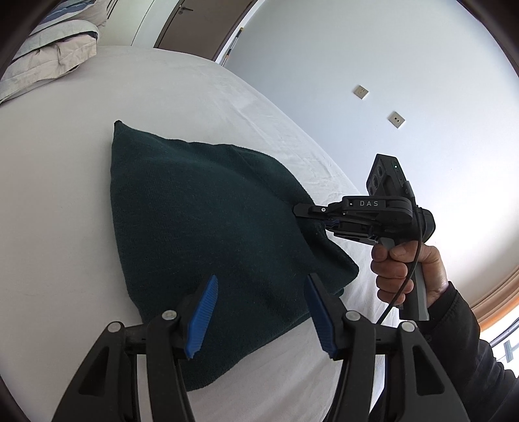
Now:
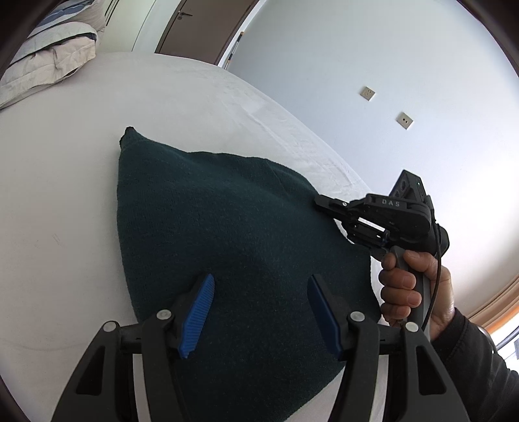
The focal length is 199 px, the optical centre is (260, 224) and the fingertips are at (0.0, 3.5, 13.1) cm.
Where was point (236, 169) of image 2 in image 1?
[205, 155]
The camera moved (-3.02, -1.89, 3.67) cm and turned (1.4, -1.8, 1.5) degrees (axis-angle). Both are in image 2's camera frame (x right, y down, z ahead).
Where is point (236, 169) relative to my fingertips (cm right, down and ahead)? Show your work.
Same point in image 1: (205, 155)
Lens distortion: too large to triangulate
Depth ≈ 22.7 cm
Right of the camera = (x − centre x) × depth ÷ focal length = (236 − 260) × 22.7 ÷ 199 = -2.7 cm
Down from the camera = (y − centre y) × depth ÷ focal length = (169 − 224) × 22.7 ÷ 199 = -6.3 cm
From the fingertips = (right, down, depth) − fingertips = (-2.7, -6.3, 22.7) − (0.0, 3.5, 13.1) = (-2.7, -9.8, 9.6) cm
Is that point where the fingertips would close? no
